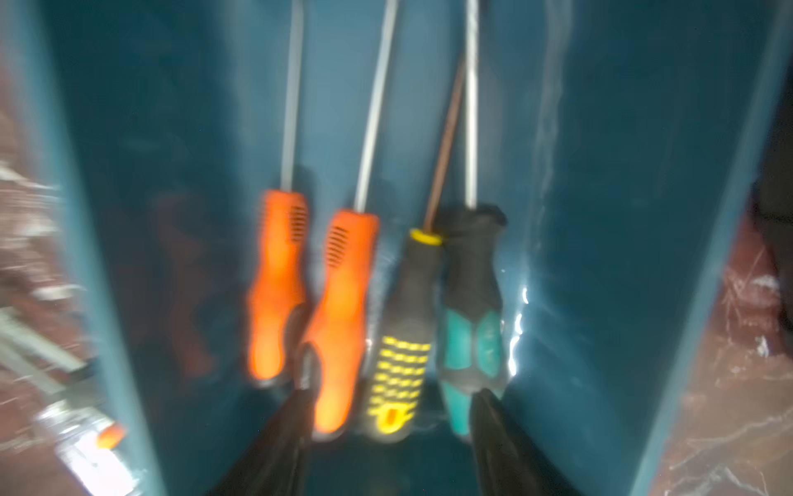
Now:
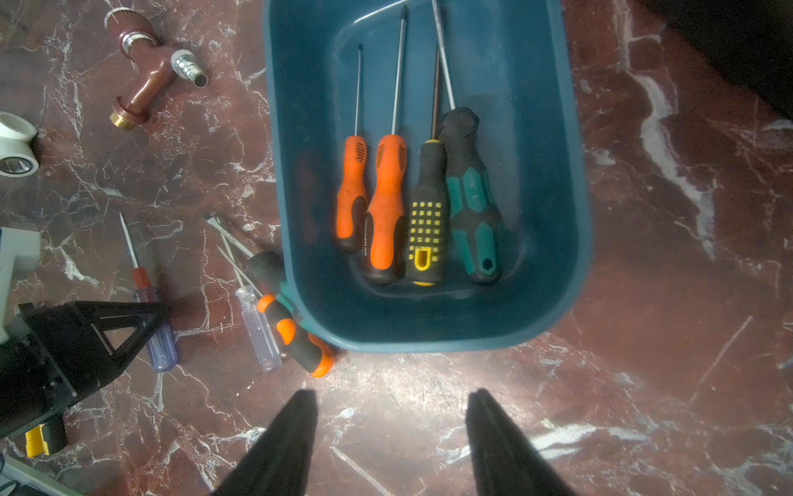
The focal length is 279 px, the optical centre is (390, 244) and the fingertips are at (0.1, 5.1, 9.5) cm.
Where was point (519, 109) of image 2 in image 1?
[555, 206]
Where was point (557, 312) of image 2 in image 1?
out of view
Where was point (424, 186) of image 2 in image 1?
[410, 320]
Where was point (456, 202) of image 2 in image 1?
[458, 352]
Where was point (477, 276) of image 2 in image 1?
[468, 440]
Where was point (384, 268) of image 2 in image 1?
[332, 429]
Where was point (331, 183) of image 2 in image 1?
[233, 259]
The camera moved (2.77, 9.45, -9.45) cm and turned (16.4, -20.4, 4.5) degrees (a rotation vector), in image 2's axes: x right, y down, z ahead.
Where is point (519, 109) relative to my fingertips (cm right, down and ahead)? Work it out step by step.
Same point in image 1: (555, 206)
Lens distortion: small
Without the rotation = (555, 206) rotated by (-16.4, 20.4, -4.5) degrees = (731, 266)
Shift in x = 731 - 519 = 212 px
Pixels from centre = 731 - 390 = 341 px
Depth = (focal length × move right - pixels from centre × move ahead) / shift = (279 × 2.77 - 341 × (-9.45)) / 212 = (772.83 - (-3222.45)) / 212 = 3995.28 / 212 = 18.8 cm
Right of the camera ≈ 8.7 cm
Down from the camera ≈ -8.5 cm
From the fingertips = (right, down, depth) - fingertips = (8.7, -8.5, 18.8) - (0.1, 5.1, 9.5) = (8.6, -13.6, 9.3) cm
Would closing now pinch that exact spot? no
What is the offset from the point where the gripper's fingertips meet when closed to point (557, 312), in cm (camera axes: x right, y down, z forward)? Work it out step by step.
Same point in image 1: out of view, so can't triangulate
Depth by eye ≈ 13.0 cm
Right of the camera ≈ 7.8 cm
Down from the camera ≈ 3.0 cm
From the fingertips = (right, down, depth) - fingertips = (7.8, 3.0, 13.0) - (0.1, 5.1, 9.5) = (7.7, -2.1, 3.5) cm
Would closing now pinch that exact spot? no
